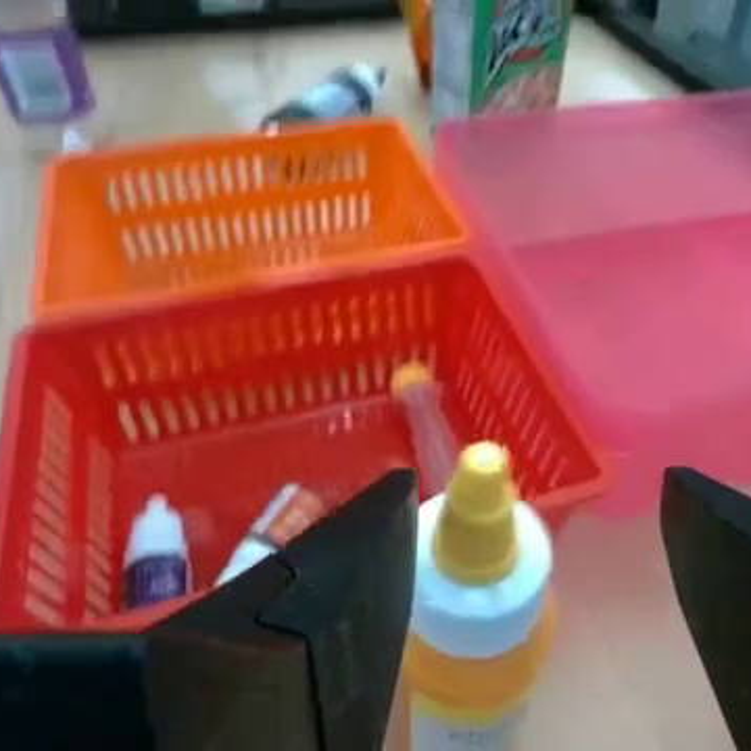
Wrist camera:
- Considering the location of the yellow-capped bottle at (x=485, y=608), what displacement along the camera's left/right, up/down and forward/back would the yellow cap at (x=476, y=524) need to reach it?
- right: 0.001 m, down: 0.015 m and forward: 0.004 m
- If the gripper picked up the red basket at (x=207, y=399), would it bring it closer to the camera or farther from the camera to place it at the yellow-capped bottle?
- closer
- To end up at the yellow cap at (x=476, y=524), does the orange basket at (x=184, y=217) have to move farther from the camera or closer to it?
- closer
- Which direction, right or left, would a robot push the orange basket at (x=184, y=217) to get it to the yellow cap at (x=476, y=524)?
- right
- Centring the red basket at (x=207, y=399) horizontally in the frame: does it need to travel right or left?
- right
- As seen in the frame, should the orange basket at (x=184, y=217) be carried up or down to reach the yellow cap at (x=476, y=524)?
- down
